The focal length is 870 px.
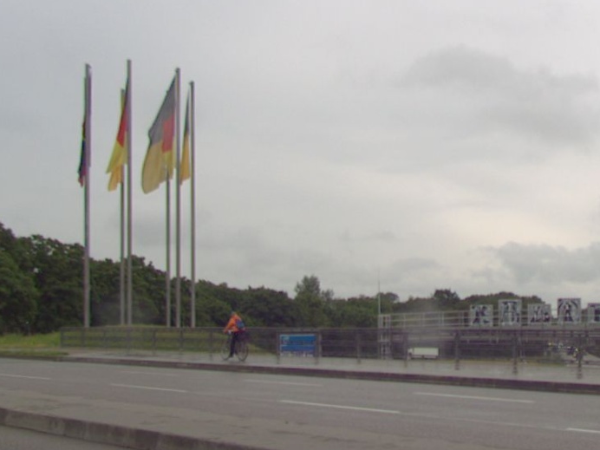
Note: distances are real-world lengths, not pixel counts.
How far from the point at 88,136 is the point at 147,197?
7.76 m

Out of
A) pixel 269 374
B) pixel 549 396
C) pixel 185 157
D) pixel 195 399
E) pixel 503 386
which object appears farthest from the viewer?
pixel 185 157

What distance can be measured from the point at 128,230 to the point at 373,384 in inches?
1672

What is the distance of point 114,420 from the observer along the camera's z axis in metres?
10.1

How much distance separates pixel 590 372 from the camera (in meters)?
22.9

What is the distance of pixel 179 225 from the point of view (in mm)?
64922

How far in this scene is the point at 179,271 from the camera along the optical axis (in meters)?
64.5

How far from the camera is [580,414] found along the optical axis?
13745 mm

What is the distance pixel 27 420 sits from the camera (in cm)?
1108

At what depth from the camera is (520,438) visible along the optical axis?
33.0 feet

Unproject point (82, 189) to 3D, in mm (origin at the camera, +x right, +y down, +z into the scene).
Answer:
(-16155, -2491, 68484)

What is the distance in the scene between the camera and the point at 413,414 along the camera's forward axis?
1351 cm

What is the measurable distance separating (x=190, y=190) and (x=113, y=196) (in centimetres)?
675

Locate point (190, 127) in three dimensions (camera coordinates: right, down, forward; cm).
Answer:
(-819, -718, 6906)

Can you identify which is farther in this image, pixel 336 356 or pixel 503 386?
pixel 336 356

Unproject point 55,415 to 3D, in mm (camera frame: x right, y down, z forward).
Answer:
(-3032, 2342, 11188)

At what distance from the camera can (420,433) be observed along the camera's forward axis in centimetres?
1040

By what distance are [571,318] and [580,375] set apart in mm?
27630

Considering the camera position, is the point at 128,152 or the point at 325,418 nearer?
the point at 325,418

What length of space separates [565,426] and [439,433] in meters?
2.00

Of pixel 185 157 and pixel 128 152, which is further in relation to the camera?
pixel 185 157

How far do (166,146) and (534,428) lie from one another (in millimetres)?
56837

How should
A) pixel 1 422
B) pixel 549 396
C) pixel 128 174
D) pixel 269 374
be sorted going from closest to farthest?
pixel 1 422
pixel 549 396
pixel 269 374
pixel 128 174
